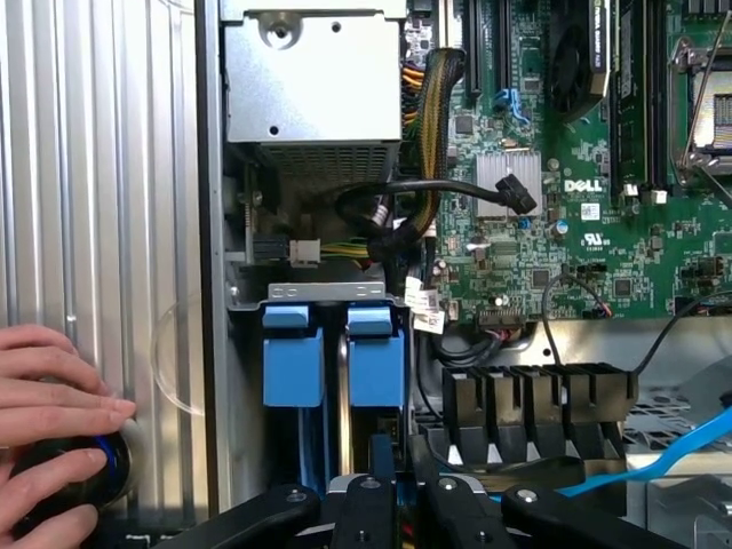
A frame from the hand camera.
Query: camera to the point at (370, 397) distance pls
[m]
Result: Approximately 0.173m.
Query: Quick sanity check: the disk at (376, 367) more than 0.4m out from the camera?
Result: No.
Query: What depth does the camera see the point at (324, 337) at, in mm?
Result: Approximately 182mm.
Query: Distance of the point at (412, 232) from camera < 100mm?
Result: No.
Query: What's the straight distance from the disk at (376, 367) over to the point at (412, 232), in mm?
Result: Approximately 91mm.
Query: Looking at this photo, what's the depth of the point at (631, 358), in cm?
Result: Approximately 33.2cm.
